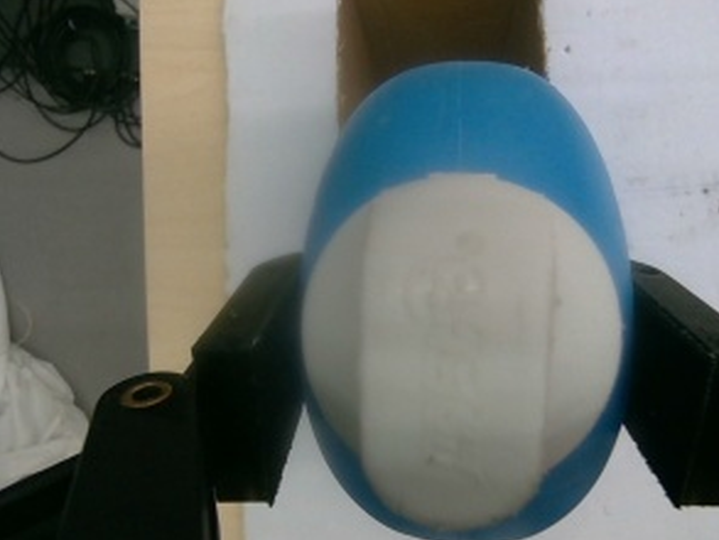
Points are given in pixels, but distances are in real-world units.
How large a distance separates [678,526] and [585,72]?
0.35 meters

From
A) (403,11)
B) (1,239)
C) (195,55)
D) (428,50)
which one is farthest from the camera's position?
(1,239)

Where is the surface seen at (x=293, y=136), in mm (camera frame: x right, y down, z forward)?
(-53, -109, 442)

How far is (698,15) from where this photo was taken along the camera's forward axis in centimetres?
38.4

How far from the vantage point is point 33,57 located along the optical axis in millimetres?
1222

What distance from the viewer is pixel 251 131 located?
1.474ft

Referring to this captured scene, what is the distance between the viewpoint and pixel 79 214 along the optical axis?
4.045ft

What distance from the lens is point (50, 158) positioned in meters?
1.25

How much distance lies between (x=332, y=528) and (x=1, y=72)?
1.34 metres

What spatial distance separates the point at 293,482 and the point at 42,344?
1.03 m

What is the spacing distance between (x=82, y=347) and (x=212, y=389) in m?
1.29

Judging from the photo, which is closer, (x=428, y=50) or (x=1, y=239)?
(x=428, y=50)

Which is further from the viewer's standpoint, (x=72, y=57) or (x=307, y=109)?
(x=72, y=57)

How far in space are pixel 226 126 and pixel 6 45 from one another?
3.602ft

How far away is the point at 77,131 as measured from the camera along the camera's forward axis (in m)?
1.24

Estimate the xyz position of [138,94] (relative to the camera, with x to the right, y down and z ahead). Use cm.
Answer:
(-47.5, -38.0, 119.3)

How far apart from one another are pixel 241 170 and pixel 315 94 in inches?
3.43

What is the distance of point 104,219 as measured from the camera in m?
1.22

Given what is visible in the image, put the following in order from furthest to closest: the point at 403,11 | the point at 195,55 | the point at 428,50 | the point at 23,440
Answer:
1. the point at 23,440
2. the point at 195,55
3. the point at 428,50
4. the point at 403,11

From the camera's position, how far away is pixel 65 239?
4.053 ft

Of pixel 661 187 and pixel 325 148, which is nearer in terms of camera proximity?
pixel 661 187

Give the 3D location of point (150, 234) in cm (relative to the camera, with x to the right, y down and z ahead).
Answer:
(-17.9, -3.1, 47.7)

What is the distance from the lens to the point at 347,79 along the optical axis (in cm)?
27.3
